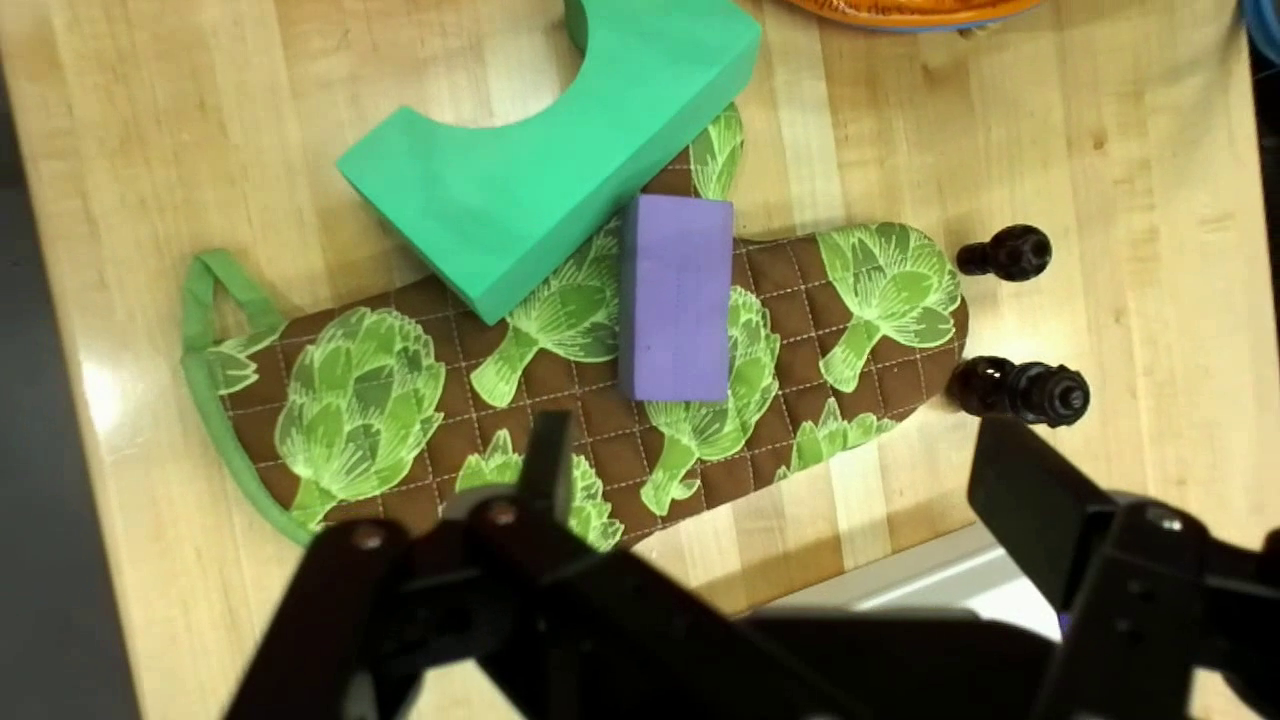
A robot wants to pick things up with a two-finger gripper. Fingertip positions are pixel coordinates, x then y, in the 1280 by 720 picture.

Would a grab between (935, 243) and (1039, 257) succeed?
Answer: Yes

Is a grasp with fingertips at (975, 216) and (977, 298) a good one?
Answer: Yes

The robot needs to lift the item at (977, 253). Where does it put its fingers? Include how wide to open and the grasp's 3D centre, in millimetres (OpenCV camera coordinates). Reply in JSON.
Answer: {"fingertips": [[986, 207], [989, 305]], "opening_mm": 47, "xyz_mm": [167, -50, 353]}

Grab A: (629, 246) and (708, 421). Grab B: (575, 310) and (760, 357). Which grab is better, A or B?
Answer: B

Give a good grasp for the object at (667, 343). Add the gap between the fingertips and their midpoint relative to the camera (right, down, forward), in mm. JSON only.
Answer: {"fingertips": [[596, 301], [740, 308]], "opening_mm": 60, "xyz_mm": [12, -23, 303]}

